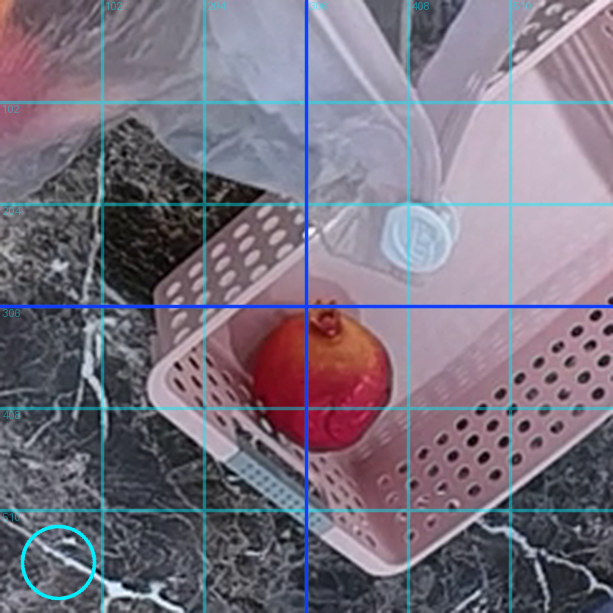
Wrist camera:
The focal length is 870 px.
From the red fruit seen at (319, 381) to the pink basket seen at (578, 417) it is 153 mm.
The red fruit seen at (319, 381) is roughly 71 mm across.
